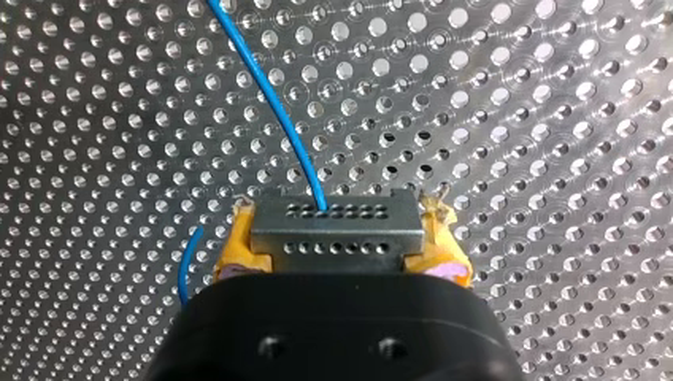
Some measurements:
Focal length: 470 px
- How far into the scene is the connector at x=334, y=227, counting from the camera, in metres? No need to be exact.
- Looking through the camera, the connector at x=334, y=227 is about 0.12 m away.
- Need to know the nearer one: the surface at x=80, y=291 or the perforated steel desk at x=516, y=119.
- Looking at the surface at x=80, y=291 and the perforated steel desk at x=516, y=119, the camera sits closer to the perforated steel desk at x=516, y=119.
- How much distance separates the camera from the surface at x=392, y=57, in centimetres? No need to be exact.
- The surface at x=392, y=57 has a depth from the camera of 25 cm.
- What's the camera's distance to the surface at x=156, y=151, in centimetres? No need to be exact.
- Seen from the camera, the surface at x=156, y=151 lies at a depth of 31 cm.
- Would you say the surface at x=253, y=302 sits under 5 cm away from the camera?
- no
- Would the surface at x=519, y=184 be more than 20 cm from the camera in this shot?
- yes
